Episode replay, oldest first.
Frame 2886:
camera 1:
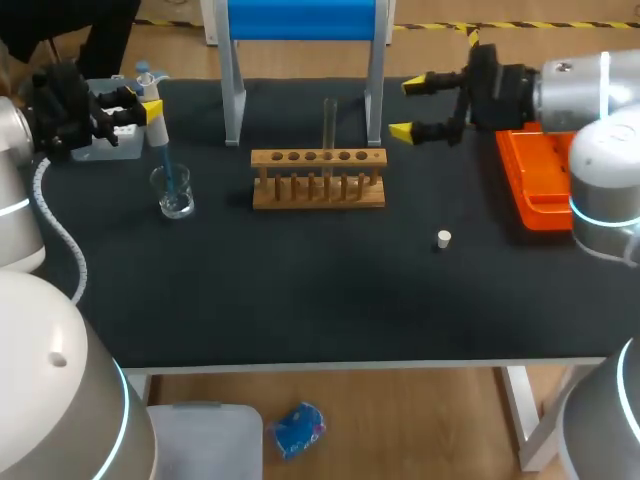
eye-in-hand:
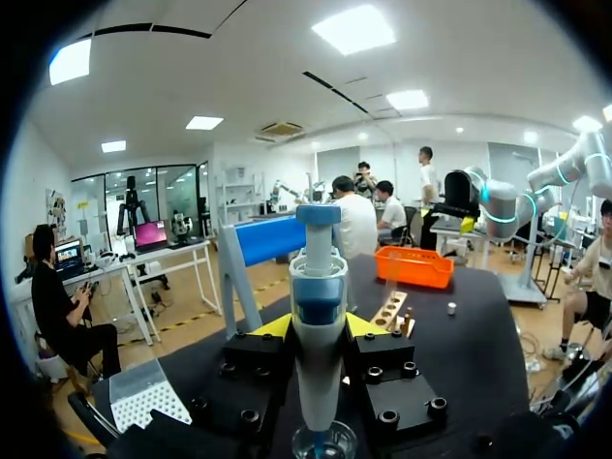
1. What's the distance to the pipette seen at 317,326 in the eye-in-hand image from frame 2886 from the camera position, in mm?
80
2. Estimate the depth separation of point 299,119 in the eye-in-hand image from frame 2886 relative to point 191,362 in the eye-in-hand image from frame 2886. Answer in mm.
3375
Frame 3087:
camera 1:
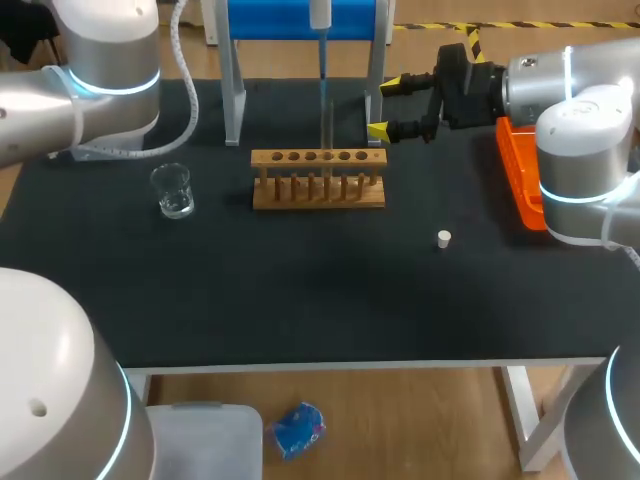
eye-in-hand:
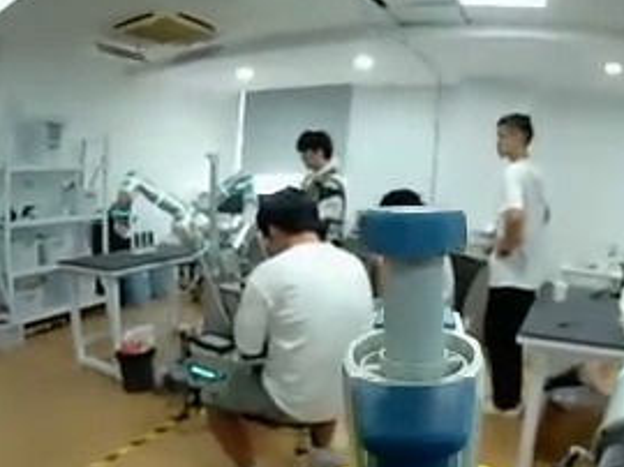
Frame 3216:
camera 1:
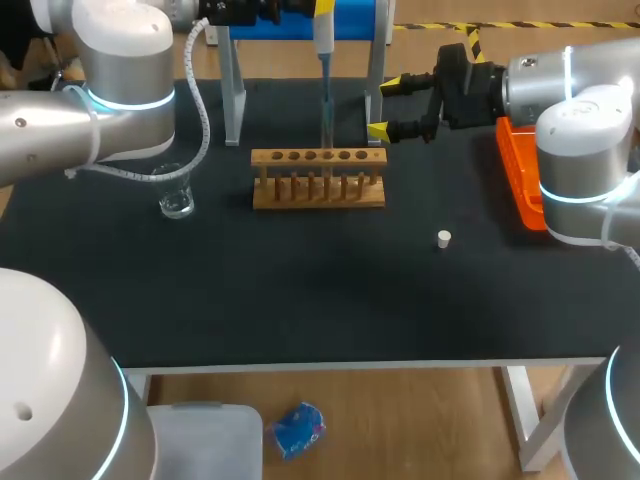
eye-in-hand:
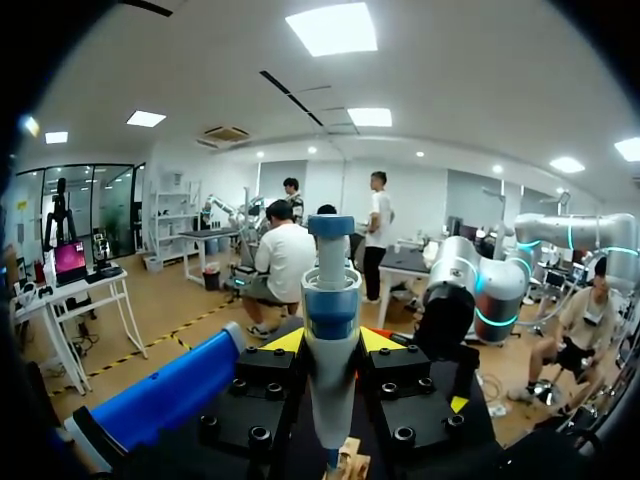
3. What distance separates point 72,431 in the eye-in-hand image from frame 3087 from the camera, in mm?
2305
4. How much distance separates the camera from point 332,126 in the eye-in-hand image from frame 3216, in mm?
3225
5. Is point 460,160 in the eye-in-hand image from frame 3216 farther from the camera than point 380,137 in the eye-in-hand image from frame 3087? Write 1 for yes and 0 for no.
0
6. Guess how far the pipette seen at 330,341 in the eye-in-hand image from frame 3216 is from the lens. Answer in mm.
94
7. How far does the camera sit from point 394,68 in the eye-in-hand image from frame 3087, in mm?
4871
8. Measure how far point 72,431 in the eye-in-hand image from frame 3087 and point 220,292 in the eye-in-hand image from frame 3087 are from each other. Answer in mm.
1190
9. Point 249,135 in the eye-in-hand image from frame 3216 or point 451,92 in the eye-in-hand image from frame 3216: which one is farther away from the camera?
point 249,135 in the eye-in-hand image from frame 3216
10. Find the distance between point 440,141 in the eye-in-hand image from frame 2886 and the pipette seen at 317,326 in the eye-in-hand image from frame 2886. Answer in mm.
5562
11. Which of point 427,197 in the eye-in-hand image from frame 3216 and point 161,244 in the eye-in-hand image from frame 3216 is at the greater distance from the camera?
point 427,197 in the eye-in-hand image from frame 3216
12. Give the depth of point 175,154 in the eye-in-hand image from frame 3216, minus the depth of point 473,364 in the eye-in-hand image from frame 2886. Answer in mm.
3220
